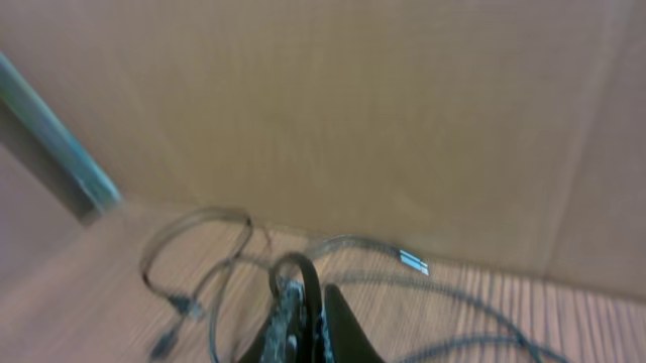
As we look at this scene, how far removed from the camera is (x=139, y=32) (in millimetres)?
278

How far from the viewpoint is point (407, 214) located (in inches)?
11.64

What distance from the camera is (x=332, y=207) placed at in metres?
0.333

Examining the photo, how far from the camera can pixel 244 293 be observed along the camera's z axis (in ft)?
1.115

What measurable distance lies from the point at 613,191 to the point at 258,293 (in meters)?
0.302

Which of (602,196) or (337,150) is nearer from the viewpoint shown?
(602,196)

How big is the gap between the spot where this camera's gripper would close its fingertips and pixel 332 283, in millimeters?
238

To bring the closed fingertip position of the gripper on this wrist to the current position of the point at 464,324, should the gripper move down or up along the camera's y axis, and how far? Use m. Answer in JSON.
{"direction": "down", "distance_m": 0.081}

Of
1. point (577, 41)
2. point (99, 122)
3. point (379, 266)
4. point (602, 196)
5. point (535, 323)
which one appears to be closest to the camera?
point (577, 41)

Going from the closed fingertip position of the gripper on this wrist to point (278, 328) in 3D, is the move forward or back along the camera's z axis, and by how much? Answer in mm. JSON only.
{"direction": "back", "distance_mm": 28}

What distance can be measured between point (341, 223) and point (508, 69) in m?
0.211

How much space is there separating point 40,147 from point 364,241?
471 millimetres

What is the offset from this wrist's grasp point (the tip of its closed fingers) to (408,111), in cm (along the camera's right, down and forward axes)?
(6.2, -8.3, 13.3)

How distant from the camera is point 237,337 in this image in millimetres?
302

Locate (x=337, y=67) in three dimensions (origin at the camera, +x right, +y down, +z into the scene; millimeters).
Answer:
(12, -79, 227)

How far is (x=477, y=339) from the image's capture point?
250mm

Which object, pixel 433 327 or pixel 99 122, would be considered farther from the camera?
pixel 99 122

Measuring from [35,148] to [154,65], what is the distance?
29.9cm

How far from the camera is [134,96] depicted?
13.48 inches

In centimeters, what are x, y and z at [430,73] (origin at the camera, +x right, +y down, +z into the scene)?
(6.9, -6.7, 20.3)

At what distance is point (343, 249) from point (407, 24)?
0.233 m

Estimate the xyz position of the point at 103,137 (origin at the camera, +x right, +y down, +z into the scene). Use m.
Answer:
(-0.291, -0.057, 0.435)

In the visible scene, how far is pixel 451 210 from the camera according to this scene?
270 mm

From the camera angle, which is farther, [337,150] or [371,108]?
[337,150]

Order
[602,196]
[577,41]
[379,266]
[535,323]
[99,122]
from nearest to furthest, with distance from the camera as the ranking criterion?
[577,41] → [602,196] → [535,323] → [379,266] → [99,122]

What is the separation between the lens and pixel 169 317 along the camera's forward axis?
0.340 m

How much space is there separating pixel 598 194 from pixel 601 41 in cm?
10.2
